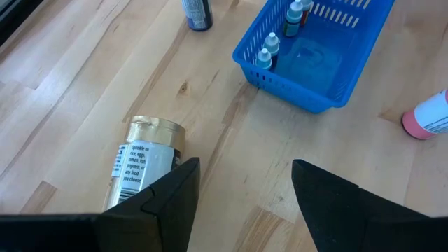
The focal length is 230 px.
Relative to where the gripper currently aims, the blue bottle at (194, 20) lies 5.0 centimetres left and 8.5 centimetres up.
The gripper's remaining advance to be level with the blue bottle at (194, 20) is 21.6 centimetres.
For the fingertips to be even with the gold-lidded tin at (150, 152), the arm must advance 7.7 centimetres.
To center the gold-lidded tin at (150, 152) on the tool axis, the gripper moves 7.5 centimetres left and 3.1 centimetres down.
